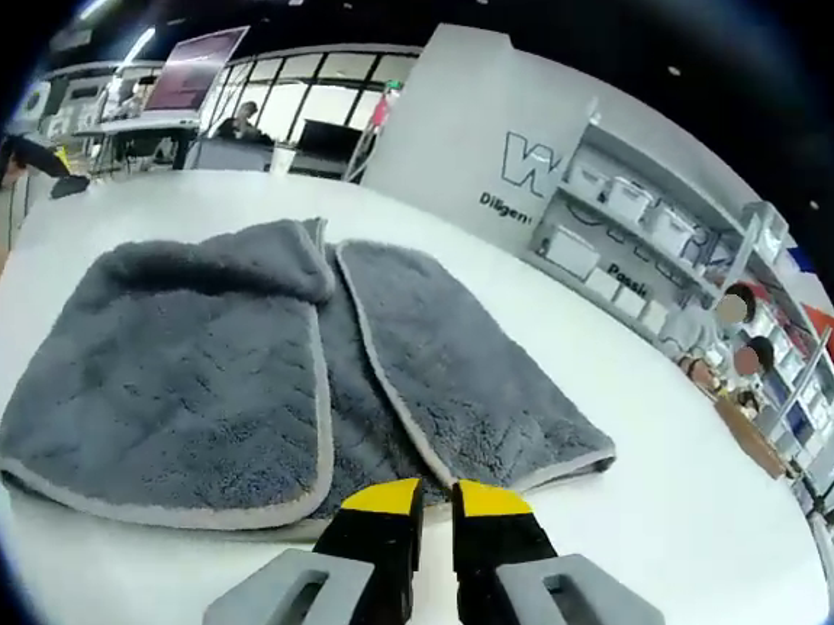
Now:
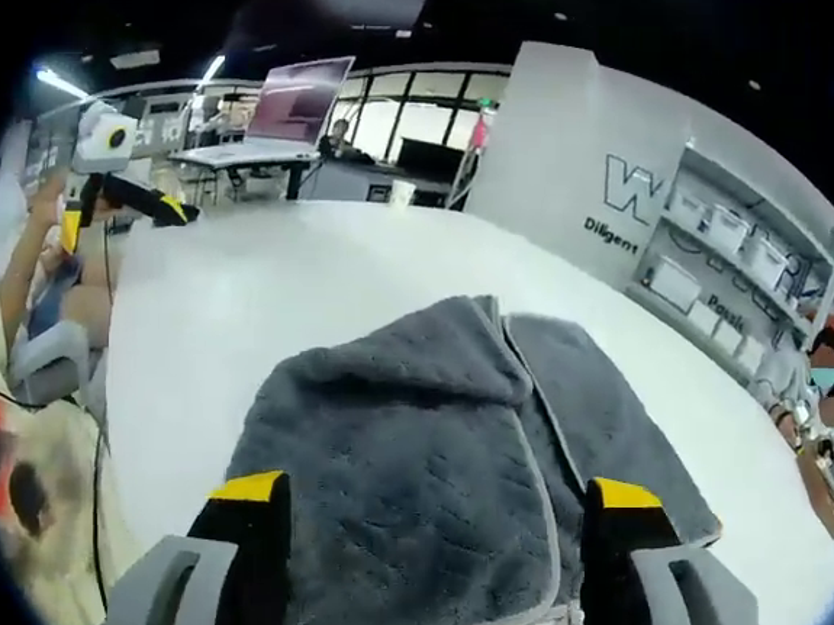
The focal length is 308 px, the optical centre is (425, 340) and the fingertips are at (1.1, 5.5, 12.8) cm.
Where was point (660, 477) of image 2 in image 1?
[508, 382]
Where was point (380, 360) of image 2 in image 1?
[174, 250]
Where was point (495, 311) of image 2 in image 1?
[320, 229]
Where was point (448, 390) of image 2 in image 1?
[235, 277]
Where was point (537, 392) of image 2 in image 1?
[351, 296]
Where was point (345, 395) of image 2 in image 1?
[141, 283]
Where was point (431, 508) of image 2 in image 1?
[180, 376]
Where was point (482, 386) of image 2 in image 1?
[268, 272]
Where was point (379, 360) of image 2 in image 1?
[173, 250]
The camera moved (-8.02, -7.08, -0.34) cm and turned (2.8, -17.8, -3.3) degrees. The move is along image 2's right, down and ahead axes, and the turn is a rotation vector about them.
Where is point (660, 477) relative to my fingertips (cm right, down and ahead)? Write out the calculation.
Same point in image 1: (508, 382)
Lens distortion: too large to triangulate
Estimated depth ≈ 19.6 cm
Right of the camera ≈ 21.2 cm
Down from the camera ≈ 12.4 cm
From the fingertips = (right, down, depth) - fingertips = (21.2, 12.4, 19.6) - (1.1, 5.5, 12.8) = (20.1, 6.9, 6.8) cm
If I closed now, would that point be between the fingertips? no
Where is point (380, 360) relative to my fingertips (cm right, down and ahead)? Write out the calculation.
Same point in image 1: (174, 250)
Lens distortion: too large to triangulate
Estimated depth ≈ 19.3 cm
Right of the camera = (x - centre x) × depth / focal length = (380 - 425) × 19.3 / 308 = -2.8 cm
Down from the camera = (y - centre y) × depth / focal length = (360 - 340) × 19.3 / 308 = 1.3 cm
From the fingertips = (right, down, depth) - fingertips = (-2.8, 1.3, 19.3) - (1.1, 5.5, 12.8) = (-3.9, -4.2, 6.5) cm
If I closed now, would that point be between the fingertips? no
